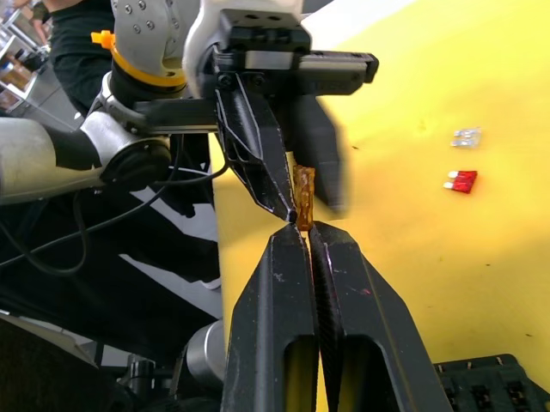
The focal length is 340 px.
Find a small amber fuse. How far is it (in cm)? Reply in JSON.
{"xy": [303, 199], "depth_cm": 10.1}
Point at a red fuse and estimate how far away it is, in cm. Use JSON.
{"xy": [462, 181], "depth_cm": 23.8}
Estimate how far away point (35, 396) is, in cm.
21.9
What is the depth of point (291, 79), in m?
0.144
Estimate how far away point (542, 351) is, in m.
0.173
